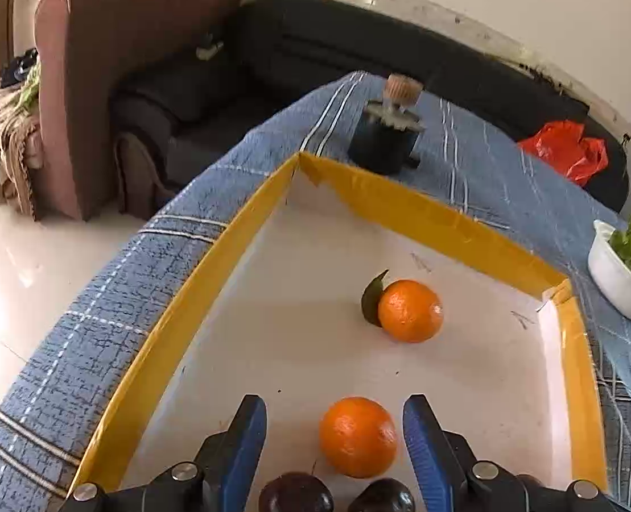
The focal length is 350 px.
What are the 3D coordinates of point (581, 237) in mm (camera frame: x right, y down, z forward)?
(361, -41, 380)

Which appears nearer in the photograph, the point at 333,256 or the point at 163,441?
the point at 163,441

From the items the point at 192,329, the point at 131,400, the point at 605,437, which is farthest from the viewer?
the point at 605,437

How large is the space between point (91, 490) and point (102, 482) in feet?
0.131

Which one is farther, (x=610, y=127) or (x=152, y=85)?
(x=610, y=127)

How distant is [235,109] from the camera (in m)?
1.194

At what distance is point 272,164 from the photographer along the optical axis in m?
0.276

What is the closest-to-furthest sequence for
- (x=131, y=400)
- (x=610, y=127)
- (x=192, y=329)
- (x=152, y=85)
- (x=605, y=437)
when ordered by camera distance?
1. (x=131, y=400)
2. (x=192, y=329)
3. (x=605, y=437)
4. (x=152, y=85)
5. (x=610, y=127)

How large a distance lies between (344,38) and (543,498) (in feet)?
4.941

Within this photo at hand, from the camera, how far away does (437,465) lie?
0.070m

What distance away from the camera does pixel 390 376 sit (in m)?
0.173

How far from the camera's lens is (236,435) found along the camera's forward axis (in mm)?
86

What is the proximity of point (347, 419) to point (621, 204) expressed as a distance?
1.771 m

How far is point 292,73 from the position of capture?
1285 mm

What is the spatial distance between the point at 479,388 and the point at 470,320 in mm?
51

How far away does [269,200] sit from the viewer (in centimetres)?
20.8

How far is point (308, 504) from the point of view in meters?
0.102

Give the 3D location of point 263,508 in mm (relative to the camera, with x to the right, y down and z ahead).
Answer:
(-21, 90, 101)

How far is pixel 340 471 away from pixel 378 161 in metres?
0.270

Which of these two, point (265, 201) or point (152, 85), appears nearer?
point (265, 201)

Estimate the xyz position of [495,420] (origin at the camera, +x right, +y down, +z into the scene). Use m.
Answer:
(0.105, 0.092, 0.167)

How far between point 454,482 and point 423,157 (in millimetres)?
353

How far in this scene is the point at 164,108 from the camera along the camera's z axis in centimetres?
93.5
